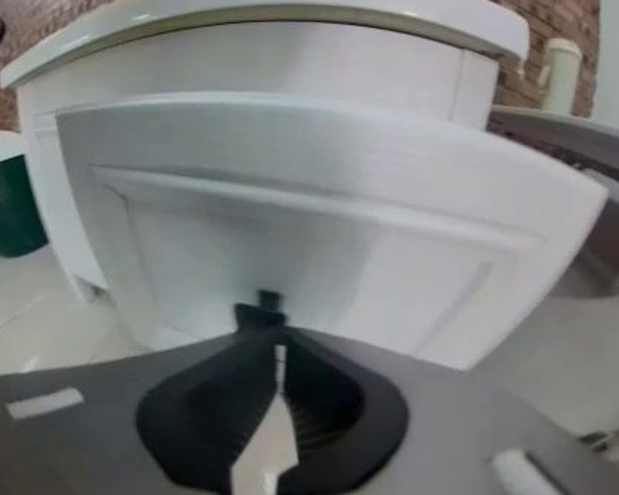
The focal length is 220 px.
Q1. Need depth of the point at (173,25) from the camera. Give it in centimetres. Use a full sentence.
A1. From the lens, the point at (173,25) is about 15.1 cm away.

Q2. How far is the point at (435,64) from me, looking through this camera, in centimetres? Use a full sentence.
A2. The point at (435,64) lies at roughly 18.1 cm from the camera.

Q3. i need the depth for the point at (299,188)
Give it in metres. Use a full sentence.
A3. The distance from the camera to the point at (299,188) is 0.089 m.

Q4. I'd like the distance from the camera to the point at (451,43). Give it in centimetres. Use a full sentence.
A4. The estimated depth of the point at (451,43) from the camera is 16.0 cm.

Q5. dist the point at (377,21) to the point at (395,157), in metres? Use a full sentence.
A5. In the real scene, the point at (377,21) and the point at (395,157) are separated by 0.199 m, point to point.

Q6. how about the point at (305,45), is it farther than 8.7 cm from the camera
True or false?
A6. True.

